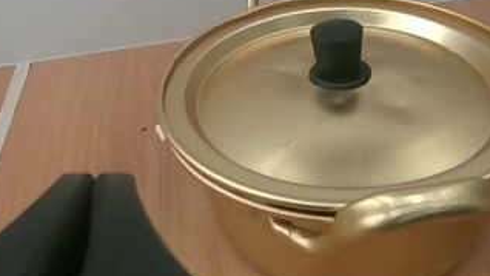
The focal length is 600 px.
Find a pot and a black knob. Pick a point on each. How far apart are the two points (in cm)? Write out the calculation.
Pot: pixel (356, 128), depth ≈ 24.7 cm
Black knob: pixel (339, 70), depth ≈ 26.7 cm
Offset in the image plane ≈ 2.4 cm
Depth offset = 26.7 - 24.7 = 2.0 cm
Straight-line distance = √(offset in the image plane² + depth offset²) = √(2.4² + 2.0²) = 3.1 cm
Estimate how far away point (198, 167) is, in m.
0.243
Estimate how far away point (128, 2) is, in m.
0.484
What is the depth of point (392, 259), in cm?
23.3
